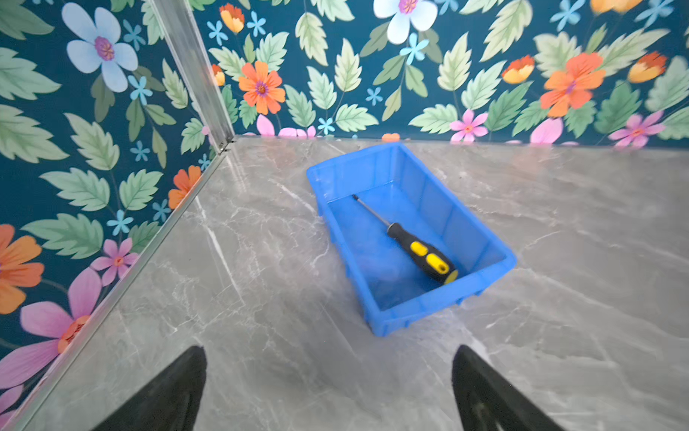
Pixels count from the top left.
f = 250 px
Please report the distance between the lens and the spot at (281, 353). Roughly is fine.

Maybe 9 inches.

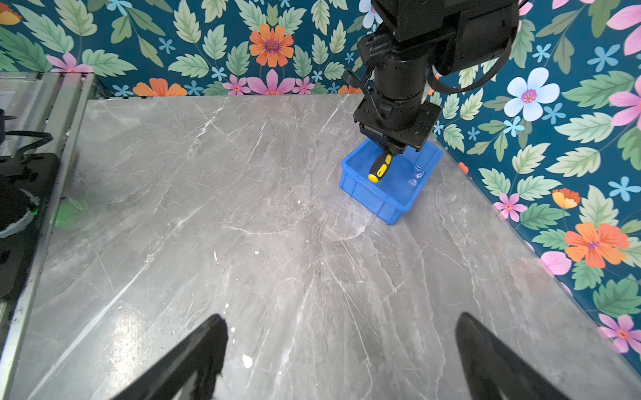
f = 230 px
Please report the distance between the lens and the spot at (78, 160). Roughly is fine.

Maybe 15 inches.

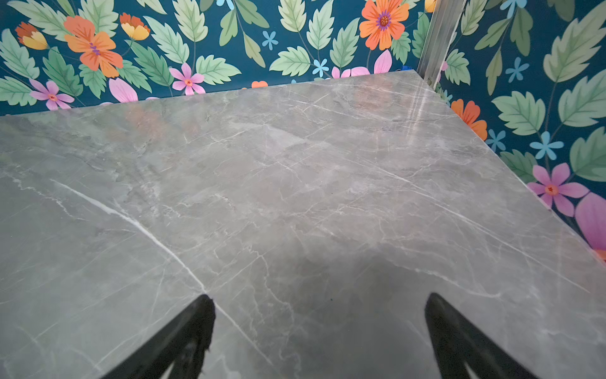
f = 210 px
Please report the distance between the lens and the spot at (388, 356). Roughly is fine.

Maybe 6 inches.

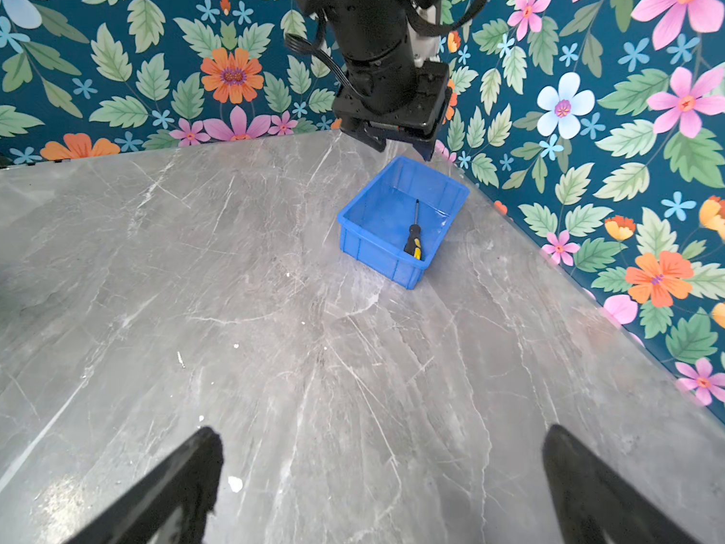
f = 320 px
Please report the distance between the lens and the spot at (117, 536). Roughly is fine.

Maybe 3 inches.

